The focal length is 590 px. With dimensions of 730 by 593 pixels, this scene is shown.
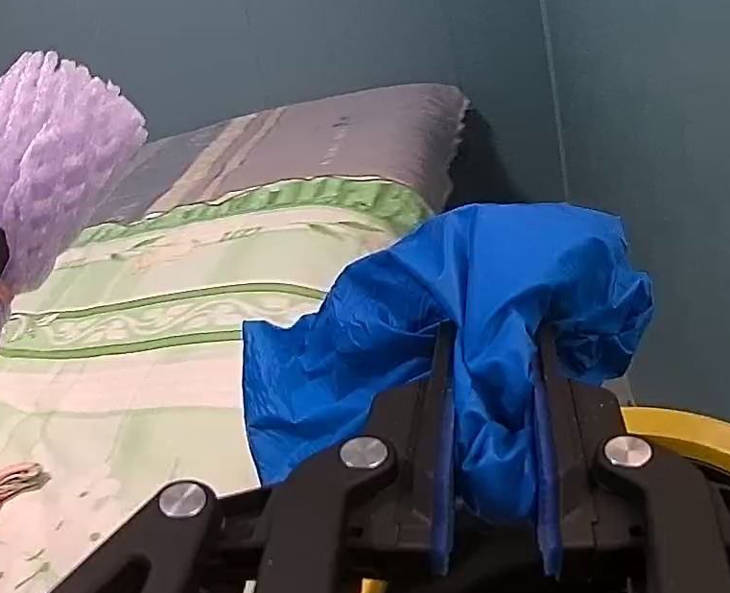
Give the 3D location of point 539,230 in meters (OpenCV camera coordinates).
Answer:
(0.037, -0.014, 0.122)

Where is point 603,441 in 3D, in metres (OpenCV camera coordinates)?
(0.034, 0.023, 0.081)

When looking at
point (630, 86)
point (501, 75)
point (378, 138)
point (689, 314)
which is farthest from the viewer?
point (501, 75)

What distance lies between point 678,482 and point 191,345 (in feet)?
1.810

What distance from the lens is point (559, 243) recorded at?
0.389ft

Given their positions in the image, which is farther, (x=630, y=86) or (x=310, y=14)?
(x=310, y=14)

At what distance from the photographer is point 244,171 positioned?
120.6 cm

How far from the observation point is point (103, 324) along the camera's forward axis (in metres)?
0.692

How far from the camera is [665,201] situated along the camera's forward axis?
60.3 cm

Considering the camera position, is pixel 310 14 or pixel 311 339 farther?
pixel 310 14

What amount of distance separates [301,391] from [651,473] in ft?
0.310

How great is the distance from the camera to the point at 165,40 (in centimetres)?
169.5

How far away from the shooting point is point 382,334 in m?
0.136

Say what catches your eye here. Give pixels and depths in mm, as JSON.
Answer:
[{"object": "yellow-rimmed bin", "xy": [726, 447], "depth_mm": 284}]

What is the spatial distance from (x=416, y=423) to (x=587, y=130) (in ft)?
3.872

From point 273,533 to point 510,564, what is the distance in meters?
0.360

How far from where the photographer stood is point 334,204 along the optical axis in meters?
0.818

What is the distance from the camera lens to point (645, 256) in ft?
2.506
